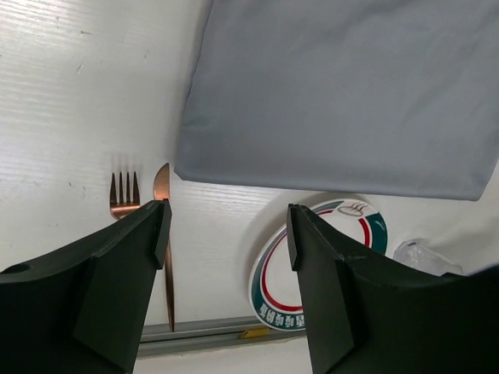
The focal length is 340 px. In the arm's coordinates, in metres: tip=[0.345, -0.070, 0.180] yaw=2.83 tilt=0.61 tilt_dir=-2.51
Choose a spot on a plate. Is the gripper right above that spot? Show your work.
Plate: pixel (275, 293)
Where the gripper would land: (161, 122)
Gap right in the picture ≈ 0.124 m
Gap up in the picture ≈ -0.236 m
Picture right, in the arm's axes = (cos(yaw), sin(yaw)) = (cos(2.83), sin(2.83)) = (-0.952, 0.307)
Picture up, in the arm's axes = (-sin(yaw), cos(yaw)) = (-0.307, -0.952)
Move = gap right × picture right + gap up × picture up = 0.124 × (-0.952, 0.307) + (-0.236) × (-0.307, -0.952) = (-0.046, 0.263) m
New position = tip + move = (0.345, -0.070) + (-0.046, 0.263) = (0.299, 0.193) m
Length of the move = √((-0.046)² + 0.263²) = 0.267 m
Lined up (within 0.02 m)? 0.267 ≥ 0.02, so no
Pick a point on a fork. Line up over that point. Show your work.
Fork: pixel (121, 208)
Where the gripper would land: (161, 122)
Gap right in the picture ≈ -0.043 m
Gap up in the picture ≈ -0.073 m
Picture right, in the arm's axes = (cos(yaw), sin(yaw)) = (cos(2.83), sin(2.83)) = (-0.952, 0.307)
Picture up, in the arm's axes = (-sin(yaw), cos(yaw)) = (-0.307, -0.952)
Move = gap right × picture right + gap up × picture up = -0.043 × (-0.952, 0.307) + (-0.073) × (-0.307, -0.952) = (0.063, 0.056) m
New position = tip + move = (0.345, -0.070) + (0.063, 0.056) = (0.408, -0.014) m
Length of the move = √(0.063² + 0.056²) = 0.084 m
Lined up before the move (within 0.02 m)? 0.084 ≥ 0.02, so no
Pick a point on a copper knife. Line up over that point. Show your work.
Copper knife: pixel (160, 186)
Where the gripper would land: (161, 122)
Gap right in the picture ≈ -0.005 m
Gap up in the picture ≈ -0.062 m
Picture right, in the arm's axes = (cos(yaw), sin(yaw)) = (cos(2.83), sin(2.83)) = (-0.952, 0.307)
Picture up, in the arm's axes = (-sin(yaw), cos(yaw)) = (-0.307, -0.952)
Move = gap right × picture right + gap up × picture up = -0.005 × (-0.952, 0.307) + (-0.062) × (-0.307, -0.952) = (0.024, 0.057) m
New position = tip + move = (0.345, -0.070) + (0.024, 0.057) = (0.369, -0.013) m
Length of the move = √(0.024² + 0.057²) = 0.062 m
Lined up before the move (within 0.02 m)? 0.062 ≥ 0.02, so no
